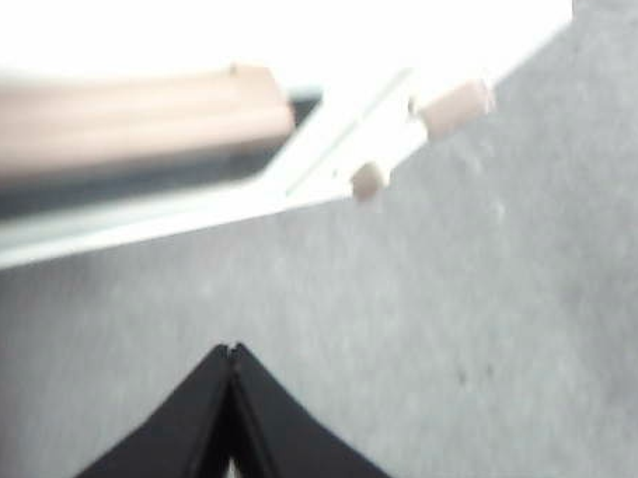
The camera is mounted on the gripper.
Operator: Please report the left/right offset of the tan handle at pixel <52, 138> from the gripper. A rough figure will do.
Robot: Left by 51 millimeters.
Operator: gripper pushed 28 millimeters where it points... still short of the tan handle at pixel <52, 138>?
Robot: Yes.
